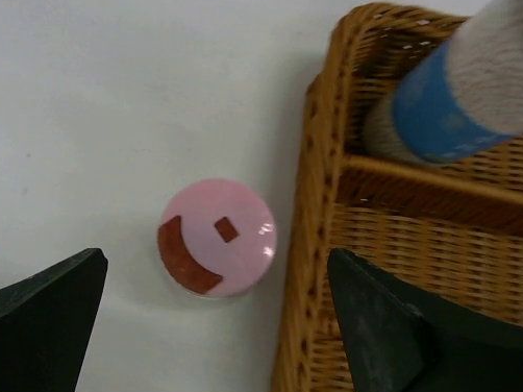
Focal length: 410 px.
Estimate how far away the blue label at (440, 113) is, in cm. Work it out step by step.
Physical size ≈ 5.3 cm
Edges: (412, 72), (469, 154)
Size in pixels = √((469 - 412)² + (154 - 72)²) = 100 px
Depth = focal length × physical size / size in pixels = 410 × 5.3 / 100 = 21.7 cm
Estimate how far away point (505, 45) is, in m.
0.157
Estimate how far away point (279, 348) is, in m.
0.235
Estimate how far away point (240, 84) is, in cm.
28.7
